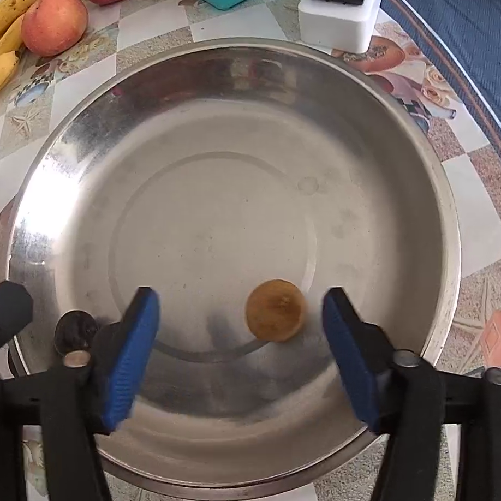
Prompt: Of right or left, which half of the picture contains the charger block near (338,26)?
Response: right

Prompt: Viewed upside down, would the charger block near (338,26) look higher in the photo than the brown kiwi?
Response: no

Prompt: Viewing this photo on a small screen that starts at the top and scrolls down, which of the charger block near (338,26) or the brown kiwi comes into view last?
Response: the brown kiwi

